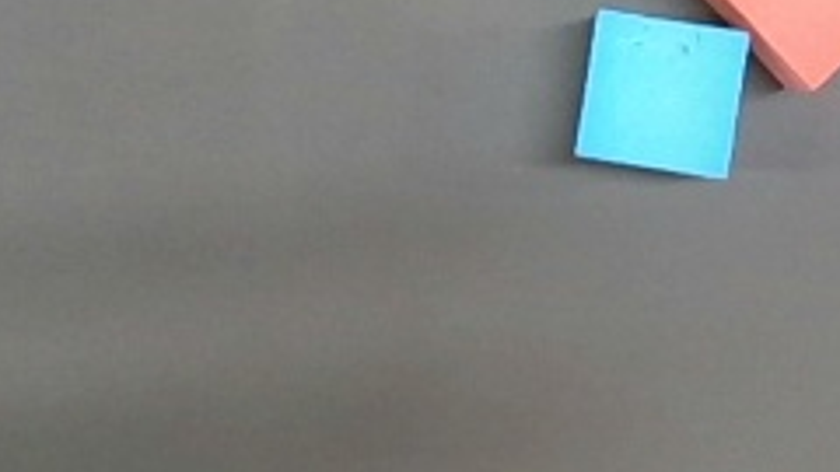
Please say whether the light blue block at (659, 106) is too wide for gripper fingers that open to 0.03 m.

Yes

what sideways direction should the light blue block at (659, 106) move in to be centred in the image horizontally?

Left

